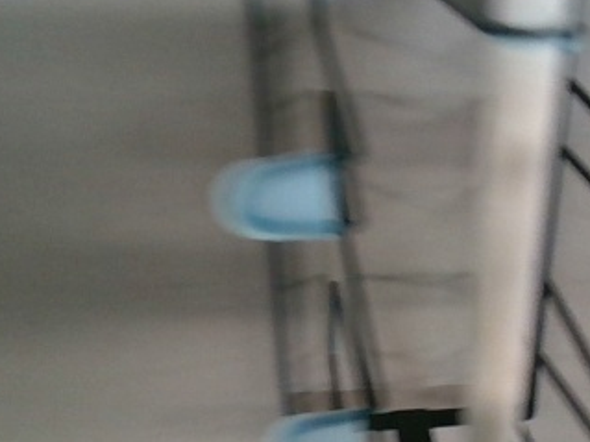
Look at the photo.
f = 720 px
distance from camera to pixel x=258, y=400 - 14.9 inches
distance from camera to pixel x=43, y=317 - 14.2 inches
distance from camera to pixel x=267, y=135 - 12.7 inches
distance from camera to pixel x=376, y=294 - 13.8 inches
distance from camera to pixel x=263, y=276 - 13.8 inches
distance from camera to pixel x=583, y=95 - 12.1 inches
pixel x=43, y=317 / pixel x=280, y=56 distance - 6.7 inches
